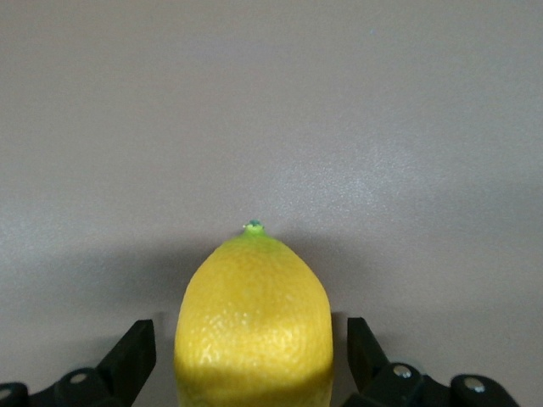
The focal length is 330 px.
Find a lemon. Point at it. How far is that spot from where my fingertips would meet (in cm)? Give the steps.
Where the fingertips would meet: pixel (251, 324), depth ≈ 16.4 cm
Lemon: pixel (253, 335), depth ≈ 10.3 cm
Ahead = object depth - fingertip depth = 10.3 - 16.4 = -6.1 cm
Right of the fingertips ≈ 0.4 cm
Down from the fingertips ≈ -1.8 cm
Straight-line distance = sqrt(ahead^2 + right^2 + down^2) = sqrt((-6.1)^2 + 0.4^2 + (-1.8)^2) = 6.4 cm
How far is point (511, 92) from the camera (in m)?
0.163
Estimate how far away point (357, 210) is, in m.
0.161
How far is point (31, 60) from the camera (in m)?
0.171
